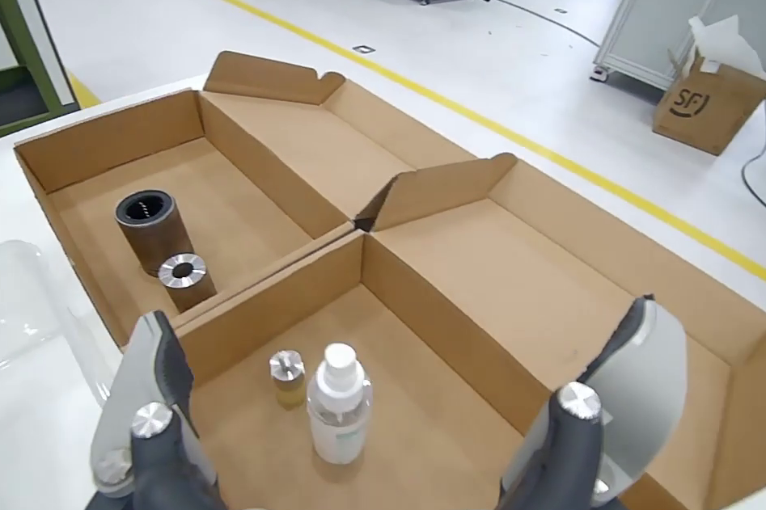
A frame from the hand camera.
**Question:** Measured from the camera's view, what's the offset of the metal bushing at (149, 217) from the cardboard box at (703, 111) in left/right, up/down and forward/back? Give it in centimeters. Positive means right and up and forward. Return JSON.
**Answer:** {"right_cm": -162.7, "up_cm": -70.1, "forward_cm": -127.6}

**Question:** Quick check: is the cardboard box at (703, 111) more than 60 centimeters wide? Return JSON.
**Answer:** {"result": false}

